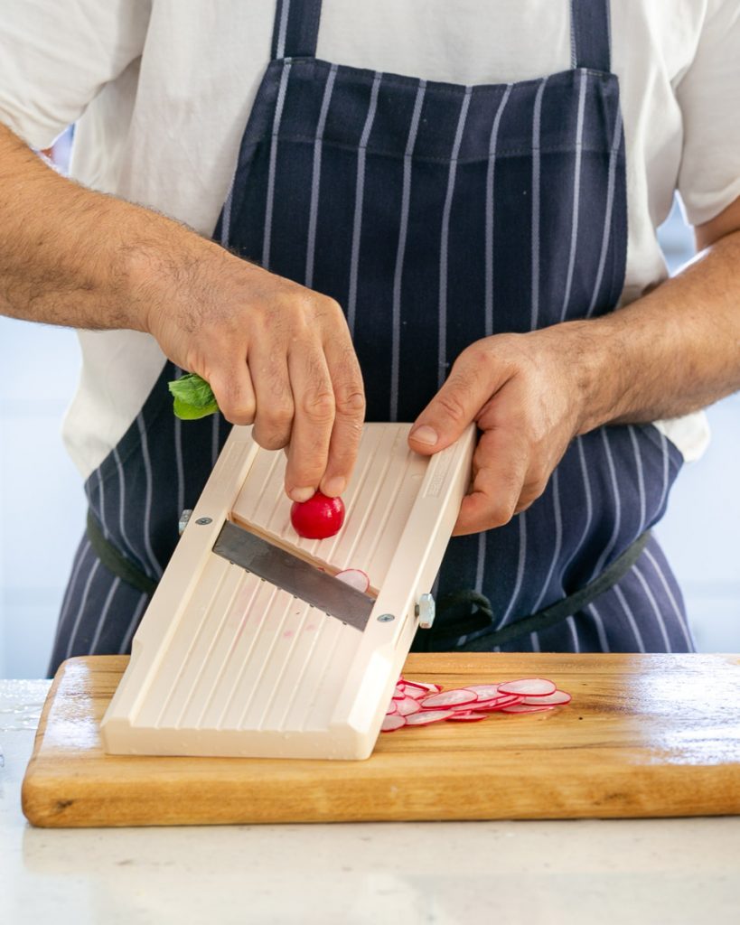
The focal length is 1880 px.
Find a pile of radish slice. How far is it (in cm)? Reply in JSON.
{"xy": [469, 702], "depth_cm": 102.5}
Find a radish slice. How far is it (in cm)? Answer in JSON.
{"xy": [529, 687], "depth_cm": 103.6}
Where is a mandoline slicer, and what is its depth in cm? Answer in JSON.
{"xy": [287, 610], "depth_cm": 101.8}
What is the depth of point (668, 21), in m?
1.178
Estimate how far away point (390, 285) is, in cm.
117.2
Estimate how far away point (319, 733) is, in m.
0.953
